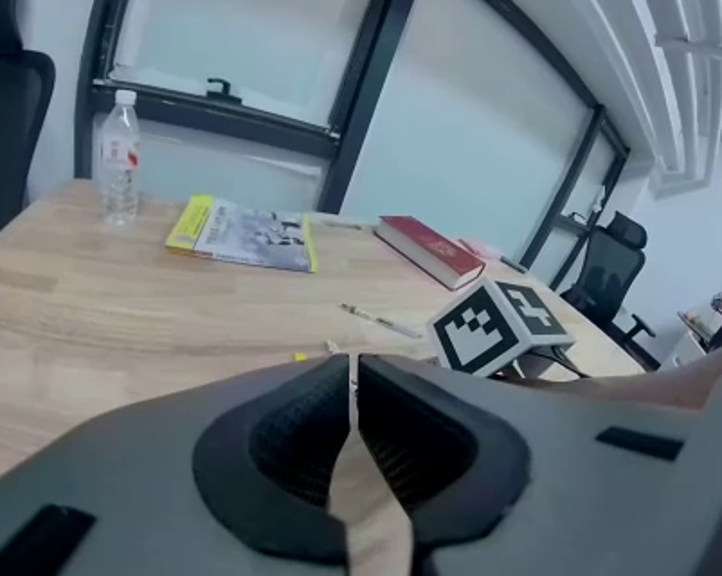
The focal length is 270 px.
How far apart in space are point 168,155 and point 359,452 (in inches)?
40.24

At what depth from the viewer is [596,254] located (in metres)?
1.56

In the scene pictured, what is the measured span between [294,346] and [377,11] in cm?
105.3

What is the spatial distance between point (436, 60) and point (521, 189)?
104.8 centimetres

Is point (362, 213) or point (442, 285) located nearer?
point (442, 285)

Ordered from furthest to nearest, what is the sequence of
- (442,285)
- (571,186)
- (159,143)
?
(571,186) > (159,143) > (442,285)

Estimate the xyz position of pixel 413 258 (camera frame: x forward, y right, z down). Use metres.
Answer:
(0.677, 0.132, -0.072)

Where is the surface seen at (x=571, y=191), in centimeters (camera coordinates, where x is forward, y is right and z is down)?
(167.5, 160.8, -64.2)

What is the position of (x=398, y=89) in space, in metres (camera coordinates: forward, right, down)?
(0.884, 0.161, -0.781)

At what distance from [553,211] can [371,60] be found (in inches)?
70.28

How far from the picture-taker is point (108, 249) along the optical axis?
0.33 metres

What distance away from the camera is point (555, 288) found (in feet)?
8.42

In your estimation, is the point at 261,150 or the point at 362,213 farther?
the point at 362,213

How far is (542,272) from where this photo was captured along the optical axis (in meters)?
2.38

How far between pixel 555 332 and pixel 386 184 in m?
1.09

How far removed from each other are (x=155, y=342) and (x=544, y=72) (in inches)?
76.73

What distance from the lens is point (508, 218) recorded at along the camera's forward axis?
165.3 cm

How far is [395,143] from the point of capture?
3.391 ft

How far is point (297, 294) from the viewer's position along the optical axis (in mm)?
435

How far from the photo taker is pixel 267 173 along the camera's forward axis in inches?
36.43

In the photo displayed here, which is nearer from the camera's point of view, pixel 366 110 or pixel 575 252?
pixel 366 110

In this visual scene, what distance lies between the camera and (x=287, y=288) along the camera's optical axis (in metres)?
0.44

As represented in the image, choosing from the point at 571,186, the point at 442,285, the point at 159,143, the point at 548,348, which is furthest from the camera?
the point at 571,186
